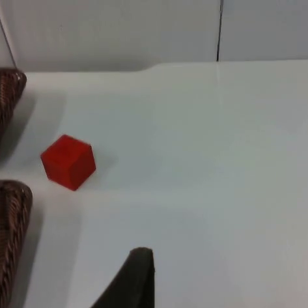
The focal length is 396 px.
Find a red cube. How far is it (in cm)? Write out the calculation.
Location: (68, 162)
Edge pixels: (51, 179), (86, 143)
Size in pixels = sqrt((86 - 51)^2 + (179 - 143)^2) = 50 px
True size: about 7.3 cm
Depth = focal length * true size / size in pixels = 396 * 7.3 / 50 = 57.8 cm
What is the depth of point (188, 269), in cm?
46.8
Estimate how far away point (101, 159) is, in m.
0.597
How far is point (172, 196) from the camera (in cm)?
54.5
